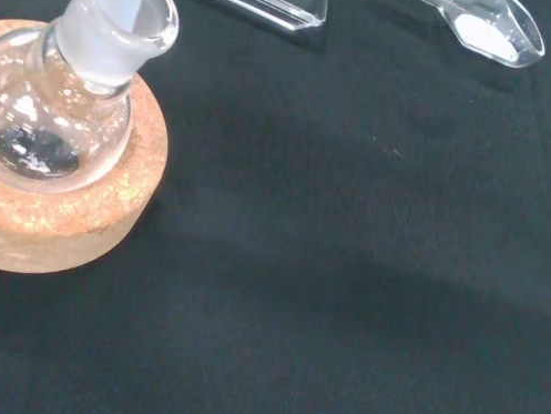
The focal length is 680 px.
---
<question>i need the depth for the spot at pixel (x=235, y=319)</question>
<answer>241 mm, roughly.</answer>
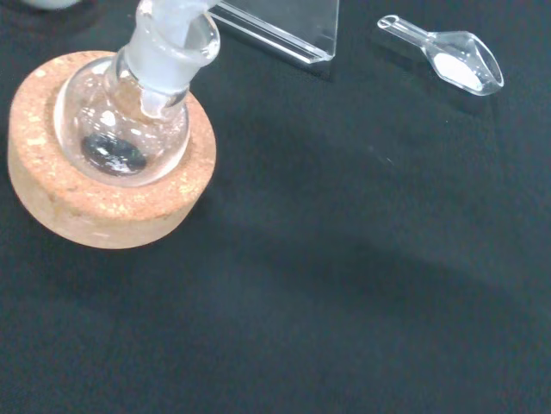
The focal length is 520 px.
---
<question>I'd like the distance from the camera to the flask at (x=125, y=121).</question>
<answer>Roughly 190 mm from the viewpoint.</answer>
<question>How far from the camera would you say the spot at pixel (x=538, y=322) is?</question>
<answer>314 mm, roughly.</answer>
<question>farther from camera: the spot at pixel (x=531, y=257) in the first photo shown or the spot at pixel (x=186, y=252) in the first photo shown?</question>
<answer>The spot at pixel (x=531, y=257) in the first photo shown is deeper.</answer>
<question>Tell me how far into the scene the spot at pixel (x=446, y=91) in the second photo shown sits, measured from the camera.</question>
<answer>Roughly 379 mm from the viewpoint.</answer>
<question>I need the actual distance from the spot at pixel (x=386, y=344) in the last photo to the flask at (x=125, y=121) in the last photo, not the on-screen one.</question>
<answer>About 160 mm, straight-line.</answer>
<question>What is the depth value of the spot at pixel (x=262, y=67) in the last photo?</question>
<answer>I'd estimate 304 mm.</answer>
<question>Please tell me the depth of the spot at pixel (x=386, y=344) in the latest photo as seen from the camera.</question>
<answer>257 mm or so.</answer>
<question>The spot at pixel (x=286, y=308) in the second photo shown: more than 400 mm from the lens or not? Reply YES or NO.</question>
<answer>NO</answer>
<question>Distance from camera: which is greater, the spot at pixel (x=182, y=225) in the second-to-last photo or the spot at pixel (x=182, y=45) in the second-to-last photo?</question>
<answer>That would be the spot at pixel (x=182, y=45) in the second-to-last photo.</answer>
